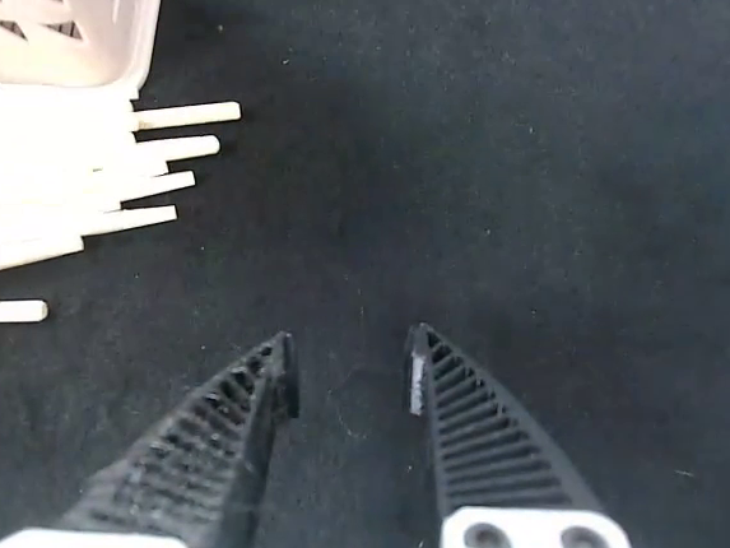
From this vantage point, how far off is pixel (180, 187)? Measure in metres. 0.20
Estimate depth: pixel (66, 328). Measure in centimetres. 18
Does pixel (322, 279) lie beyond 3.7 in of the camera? Yes
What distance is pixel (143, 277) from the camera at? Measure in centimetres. 18
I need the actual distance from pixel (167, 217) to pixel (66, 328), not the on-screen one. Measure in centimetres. 5
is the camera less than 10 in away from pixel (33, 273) Yes
